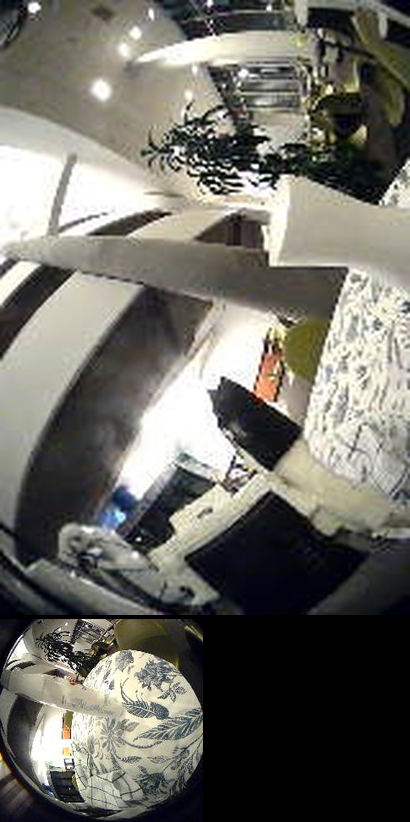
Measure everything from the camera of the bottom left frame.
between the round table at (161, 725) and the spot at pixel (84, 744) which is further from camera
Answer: The spot at pixel (84, 744).
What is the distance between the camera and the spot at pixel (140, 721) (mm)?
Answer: Roughly 103 mm.
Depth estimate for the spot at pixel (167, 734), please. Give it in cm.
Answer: Roughly 6.4 cm.
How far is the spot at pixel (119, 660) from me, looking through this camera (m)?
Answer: Roughly 0.149 m.
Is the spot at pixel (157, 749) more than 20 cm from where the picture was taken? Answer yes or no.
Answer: No.
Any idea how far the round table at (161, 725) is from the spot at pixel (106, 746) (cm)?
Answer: Roughly 14.7 cm.
